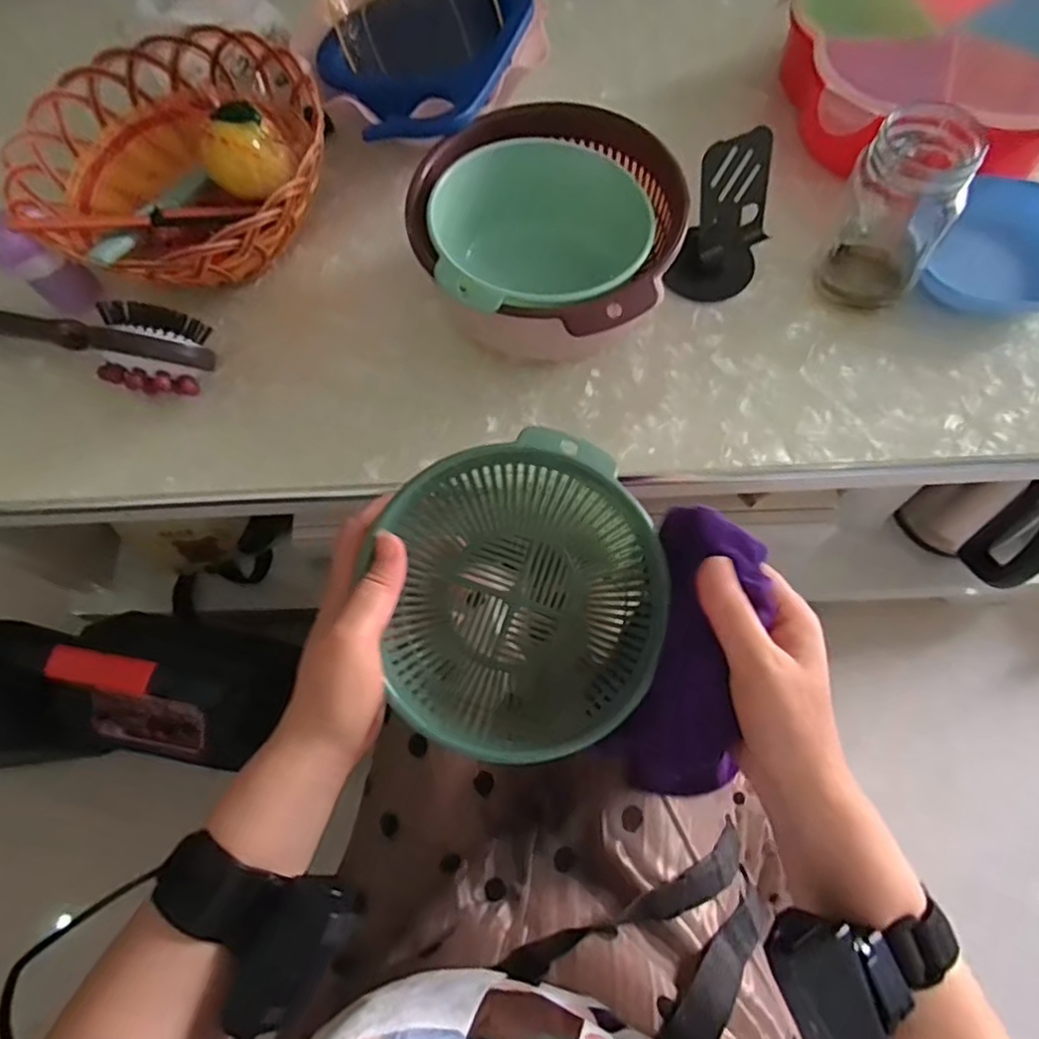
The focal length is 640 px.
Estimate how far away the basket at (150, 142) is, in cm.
53.7
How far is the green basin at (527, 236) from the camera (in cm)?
50.2
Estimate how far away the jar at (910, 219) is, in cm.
48.8
